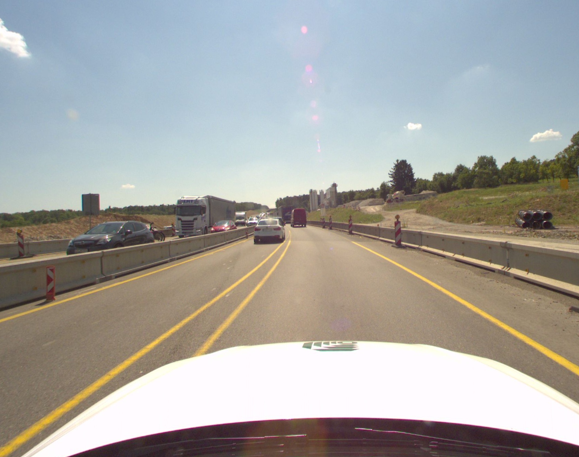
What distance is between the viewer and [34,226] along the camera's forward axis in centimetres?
8389

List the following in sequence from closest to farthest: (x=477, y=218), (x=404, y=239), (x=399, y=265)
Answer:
(x=399, y=265)
(x=404, y=239)
(x=477, y=218)

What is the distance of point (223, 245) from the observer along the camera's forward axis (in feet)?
68.4

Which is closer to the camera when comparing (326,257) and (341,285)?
(341,285)

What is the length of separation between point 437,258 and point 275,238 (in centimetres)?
1061

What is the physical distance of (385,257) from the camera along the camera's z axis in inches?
453

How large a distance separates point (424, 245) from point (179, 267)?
919 centimetres

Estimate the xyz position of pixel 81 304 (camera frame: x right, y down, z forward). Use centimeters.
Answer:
(-386, 141, 687)

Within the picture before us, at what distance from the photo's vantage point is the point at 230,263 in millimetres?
12285

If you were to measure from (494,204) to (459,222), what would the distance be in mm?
6360

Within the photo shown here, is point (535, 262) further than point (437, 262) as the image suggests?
No

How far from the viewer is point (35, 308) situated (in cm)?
697

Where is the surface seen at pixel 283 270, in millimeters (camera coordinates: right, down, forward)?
(-138, 1199, 10046)

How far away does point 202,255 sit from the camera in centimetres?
1570

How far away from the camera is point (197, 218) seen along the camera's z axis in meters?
32.6

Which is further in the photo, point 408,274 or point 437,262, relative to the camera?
point 437,262

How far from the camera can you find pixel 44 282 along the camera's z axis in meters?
7.11

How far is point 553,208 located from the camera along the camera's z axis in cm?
3113

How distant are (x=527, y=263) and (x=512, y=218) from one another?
109 ft

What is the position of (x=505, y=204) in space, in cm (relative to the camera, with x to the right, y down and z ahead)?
(2564, -272, 3703)

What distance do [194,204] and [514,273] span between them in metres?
29.3

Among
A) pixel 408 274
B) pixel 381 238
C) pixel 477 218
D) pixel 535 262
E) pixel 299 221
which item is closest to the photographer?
pixel 535 262

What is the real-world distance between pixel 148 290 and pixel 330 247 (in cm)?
971
